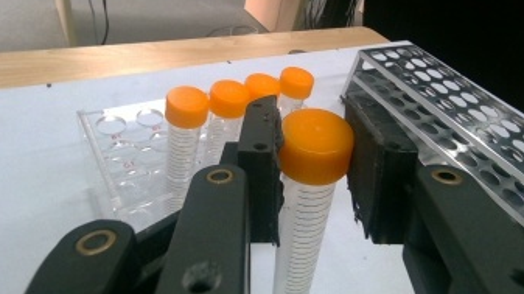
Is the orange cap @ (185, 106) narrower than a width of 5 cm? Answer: Yes.
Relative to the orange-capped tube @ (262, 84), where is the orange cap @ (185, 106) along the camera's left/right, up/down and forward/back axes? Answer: 3.5 cm to the left; 1.3 cm down; 2.9 cm back.
